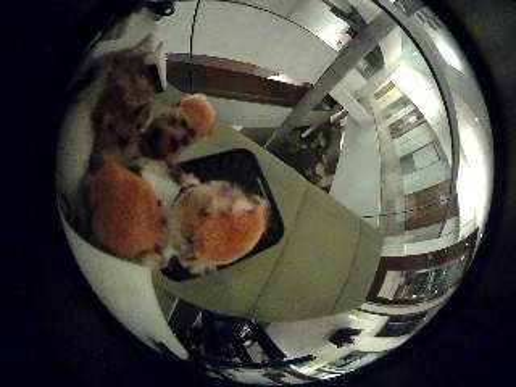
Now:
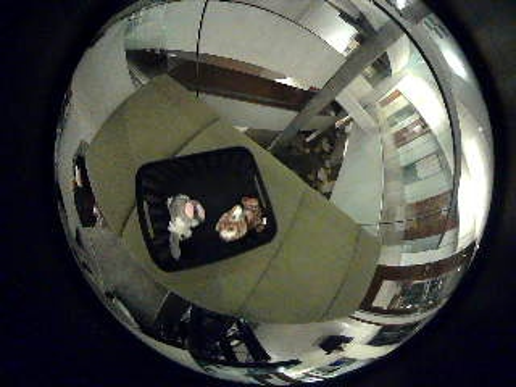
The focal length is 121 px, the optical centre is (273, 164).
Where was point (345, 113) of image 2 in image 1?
[340, 107]
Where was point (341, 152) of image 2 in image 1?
[337, 146]
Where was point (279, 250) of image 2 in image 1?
[285, 250]
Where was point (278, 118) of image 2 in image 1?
[273, 115]
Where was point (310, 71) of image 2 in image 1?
[304, 68]
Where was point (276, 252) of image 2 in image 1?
[282, 252]
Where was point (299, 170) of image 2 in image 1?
[297, 166]
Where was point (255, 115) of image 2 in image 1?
[250, 113]
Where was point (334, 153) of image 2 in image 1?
[330, 148]
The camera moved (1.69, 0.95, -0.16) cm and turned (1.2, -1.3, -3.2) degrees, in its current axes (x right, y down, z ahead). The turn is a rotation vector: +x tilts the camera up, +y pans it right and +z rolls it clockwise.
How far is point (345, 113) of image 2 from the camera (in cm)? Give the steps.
In image 1: (340, 107)
Lens distortion: too large to triangulate
Depth by eye ≈ 512.6 cm
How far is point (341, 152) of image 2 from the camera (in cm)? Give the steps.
In image 1: (337, 146)
Lens distortion: small
Corrected for the turn = (337, 146) rotated by (-1.2, 1.3, 3.2) degrees = (341, 152)
Disparity in x = 341 - 341 = 0 px, too small to triangulate
Depth by eye ≈ 511.6 cm
